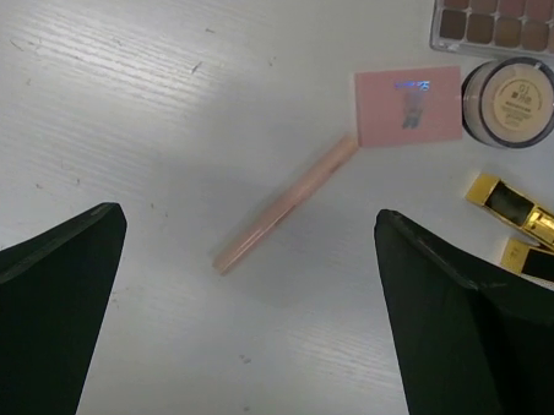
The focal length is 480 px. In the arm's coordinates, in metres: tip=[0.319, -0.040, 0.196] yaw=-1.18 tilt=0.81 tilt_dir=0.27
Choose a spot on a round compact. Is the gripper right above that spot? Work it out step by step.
Round compact: pixel (512, 97)
Going straight down, the gripper lands at: (223, 166)
Error right in the image ≈ 0.193 m
Error up in the image ≈ 0.048 m
Image right, in the arm's axes = (cos(yaw), sin(yaw)) = (cos(-1.18), sin(-1.18)) = (0.381, -0.925)
Image up, in the arm's axes = (-sin(yaw), cos(yaw)) = (0.925, 0.381)
Move = error right × image right + error up × image up = 0.193 × (0.381, -0.925) + 0.048 × (0.925, 0.381) = (0.118, -0.160) m
New position = tip + move = (0.319, -0.040) + (0.118, -0.160) = (0.437, -0.200) m
Length of the move = √(0.118² + (-0.160)²) = 0.199 m
Lined up (within 0.02 m)? 0.199 ≥ 0.02, so no
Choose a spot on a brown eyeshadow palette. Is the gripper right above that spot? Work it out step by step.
Brown eyeshadow palette: pixel (490, 17)
Going straight down, the gripper lands at: (223, 166)
Error right in the image ≈ 0.186 m
Error up in the image ≈ 0.104 m
Image right, in the arm's axes = (cos(yaw), sin(yaw)) = (cos(-1.18), sin(-1.18)) = (0.381, -0.925)
Image up, in the arm's axes = (-sin(yaw), cos(yaw)) = (0.925, 0.381)
Move = error right × image right + error up × image up = 0.186 × (0.381, -0.925) + 0.104 × (0.925, 0.381) = (0.167, -0.132) m
New position = tip + move = (0.319, -0.040) + (0.167, -0.132) = (0.486, -0.172) m
Length of the move = √(0.167² + (-0.132)²) = 0.213 m
Lined up (within 0.02 m)? 0.213 ≥ 0.02, so no
